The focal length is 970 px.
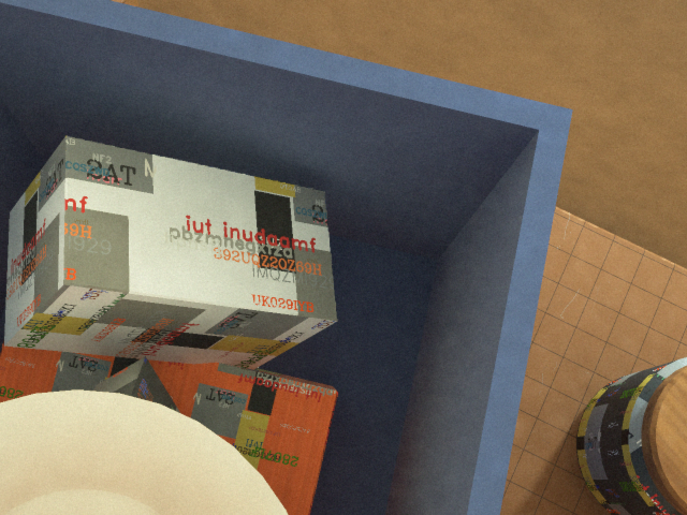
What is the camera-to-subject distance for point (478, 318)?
1.316 feet

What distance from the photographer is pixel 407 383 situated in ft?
1.838

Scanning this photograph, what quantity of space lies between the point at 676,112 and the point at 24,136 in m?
0.811

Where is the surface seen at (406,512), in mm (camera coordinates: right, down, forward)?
(30, 122, 468)

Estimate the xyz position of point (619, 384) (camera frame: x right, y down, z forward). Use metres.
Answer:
(0.150, 0.069, 0.533)

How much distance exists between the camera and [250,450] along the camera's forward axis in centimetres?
48.1

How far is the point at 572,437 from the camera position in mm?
564

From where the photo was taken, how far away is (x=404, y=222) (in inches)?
20.50

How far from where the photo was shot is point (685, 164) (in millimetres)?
1208

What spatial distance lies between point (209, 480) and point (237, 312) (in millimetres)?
76

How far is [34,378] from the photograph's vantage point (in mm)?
479

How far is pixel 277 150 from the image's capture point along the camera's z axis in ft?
1.492

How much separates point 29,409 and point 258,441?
0.455 feet

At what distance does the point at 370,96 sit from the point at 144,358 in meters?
0.175

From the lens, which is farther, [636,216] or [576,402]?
[636,216]

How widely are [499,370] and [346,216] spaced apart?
20.5cm

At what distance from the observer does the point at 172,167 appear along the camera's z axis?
42.3 cm

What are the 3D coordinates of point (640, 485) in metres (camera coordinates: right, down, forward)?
(0.143, 0.110, 0.475)

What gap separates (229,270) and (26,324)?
0.089 metres
